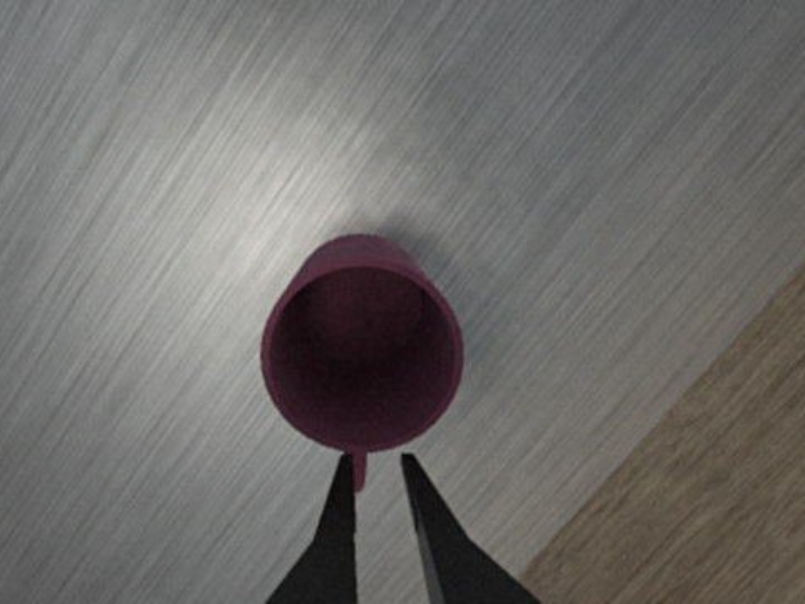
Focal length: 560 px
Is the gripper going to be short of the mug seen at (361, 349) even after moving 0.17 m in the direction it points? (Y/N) N
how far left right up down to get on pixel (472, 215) 0.057 m right, 0.064 m up
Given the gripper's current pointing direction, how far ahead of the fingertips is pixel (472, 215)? 0.135 m
